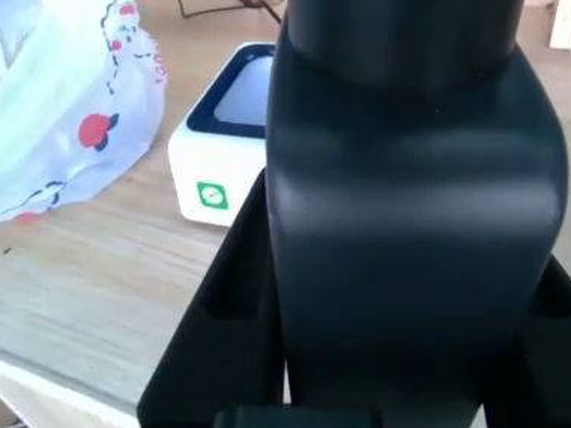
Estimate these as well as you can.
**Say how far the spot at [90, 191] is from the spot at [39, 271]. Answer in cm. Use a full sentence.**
The actual distance between the spot at [90, 191] and the spot at [39, 271] is close to 6.4 cm.

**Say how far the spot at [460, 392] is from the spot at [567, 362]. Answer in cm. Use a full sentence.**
The actual distance between the spot at [460, 392] and the spot at [567, 362] is close to 2.0 cm.

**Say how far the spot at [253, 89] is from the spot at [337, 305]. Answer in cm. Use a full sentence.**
The actual distance between the spot at [253, 89] and the spot at [337, 305] is close to 23.6 cm.

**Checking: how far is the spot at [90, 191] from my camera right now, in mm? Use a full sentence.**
The spot at [90, 191] appears at a camera distance of 332 mm.

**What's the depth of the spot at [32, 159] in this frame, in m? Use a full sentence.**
From the lens, the spot at [32, 159] is about 0.289 m away.

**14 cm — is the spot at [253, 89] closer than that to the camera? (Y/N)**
N

